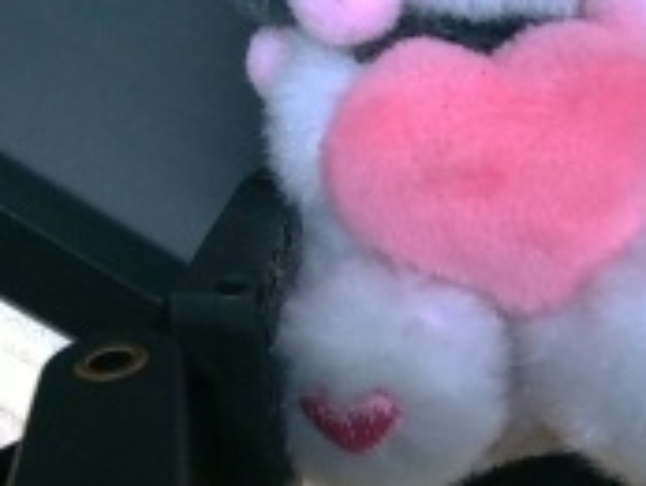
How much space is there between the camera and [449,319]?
0.07 meters

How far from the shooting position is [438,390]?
0.07m

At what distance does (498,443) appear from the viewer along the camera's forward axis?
0.261ft

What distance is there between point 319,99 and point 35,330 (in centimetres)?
8.4

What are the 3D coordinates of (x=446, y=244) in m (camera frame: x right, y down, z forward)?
(0.011, 0.000, 0.073)

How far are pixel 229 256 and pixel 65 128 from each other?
6.8 cm

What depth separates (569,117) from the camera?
0.07m

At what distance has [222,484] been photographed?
0.274ft

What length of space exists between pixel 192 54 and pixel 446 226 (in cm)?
7.9

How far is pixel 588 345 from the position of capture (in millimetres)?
71

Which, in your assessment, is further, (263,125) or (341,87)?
(263,125)

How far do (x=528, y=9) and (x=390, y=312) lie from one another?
3.2 cm

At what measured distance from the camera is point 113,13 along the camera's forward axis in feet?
0.45

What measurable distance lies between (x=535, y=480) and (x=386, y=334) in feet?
0.19

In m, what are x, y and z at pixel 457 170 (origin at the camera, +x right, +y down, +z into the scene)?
(0.012, -0.006, 0.071)

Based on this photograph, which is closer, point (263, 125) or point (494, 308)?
point (494, 308)

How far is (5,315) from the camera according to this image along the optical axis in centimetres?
14.4

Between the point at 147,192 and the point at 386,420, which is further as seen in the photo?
the point at 147,192

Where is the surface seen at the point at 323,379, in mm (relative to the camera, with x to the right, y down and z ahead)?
(0, 13, 78)

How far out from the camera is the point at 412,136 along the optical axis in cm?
7.2

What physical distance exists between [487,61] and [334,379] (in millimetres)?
33
